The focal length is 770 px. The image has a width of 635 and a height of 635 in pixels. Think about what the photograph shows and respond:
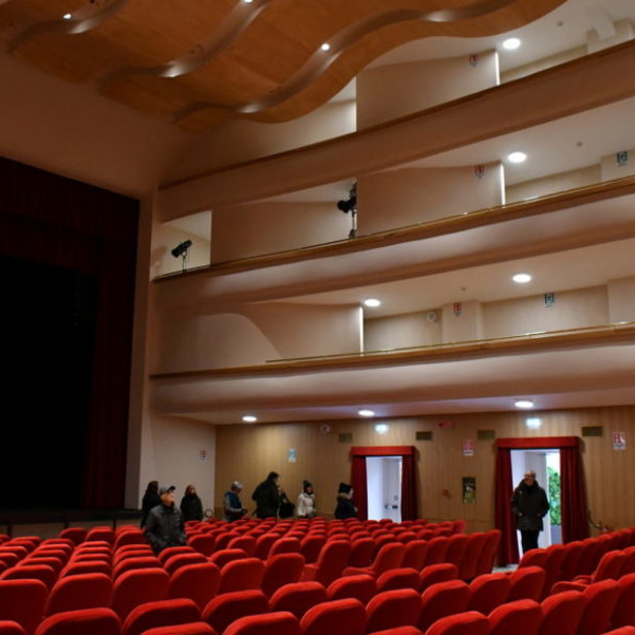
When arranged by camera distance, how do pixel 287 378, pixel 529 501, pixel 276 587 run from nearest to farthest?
pixel 276 587 < pixel 529 501 < pixel 287 378

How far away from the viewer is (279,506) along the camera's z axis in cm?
1651

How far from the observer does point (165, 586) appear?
5186 millimetres

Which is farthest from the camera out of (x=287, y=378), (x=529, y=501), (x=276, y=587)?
(x=287, y=378)

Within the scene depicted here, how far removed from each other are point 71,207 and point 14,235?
1425 mm

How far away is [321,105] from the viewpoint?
55.7ft

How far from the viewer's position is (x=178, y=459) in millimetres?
18143

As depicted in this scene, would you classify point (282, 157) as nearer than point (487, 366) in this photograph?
No

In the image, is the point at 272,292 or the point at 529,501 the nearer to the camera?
the point at 529,501

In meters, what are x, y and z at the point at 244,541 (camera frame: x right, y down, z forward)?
(-0.79, 2.44, 8.39)

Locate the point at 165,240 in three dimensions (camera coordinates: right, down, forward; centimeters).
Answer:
(-369, -187, 1874)

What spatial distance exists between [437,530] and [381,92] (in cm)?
1010

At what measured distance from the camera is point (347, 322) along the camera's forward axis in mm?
17280

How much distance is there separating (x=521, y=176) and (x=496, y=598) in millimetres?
12565

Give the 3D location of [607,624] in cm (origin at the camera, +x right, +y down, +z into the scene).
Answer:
(176, 187, 469)

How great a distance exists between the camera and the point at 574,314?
15264 millimetres

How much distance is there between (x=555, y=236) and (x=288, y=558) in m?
8.17

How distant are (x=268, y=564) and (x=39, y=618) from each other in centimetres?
208

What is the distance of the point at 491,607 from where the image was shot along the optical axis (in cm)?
485

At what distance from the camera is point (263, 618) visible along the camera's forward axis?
335 centimetres

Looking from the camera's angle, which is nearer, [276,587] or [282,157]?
[276,587]

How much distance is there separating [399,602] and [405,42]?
509 inches

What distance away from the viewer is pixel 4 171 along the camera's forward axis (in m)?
15.9
